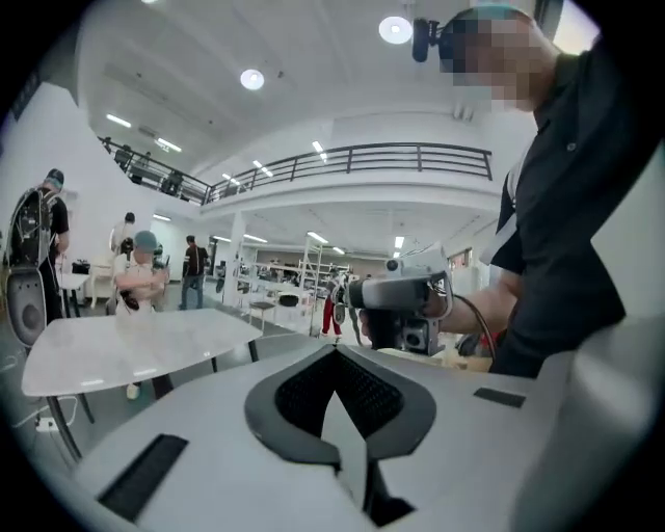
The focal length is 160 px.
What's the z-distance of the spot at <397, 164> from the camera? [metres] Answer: 2.37 metres.
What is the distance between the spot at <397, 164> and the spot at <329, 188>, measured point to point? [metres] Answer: 1.29 metres
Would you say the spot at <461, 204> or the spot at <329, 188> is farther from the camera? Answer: The spot at <329, 188> is farther.
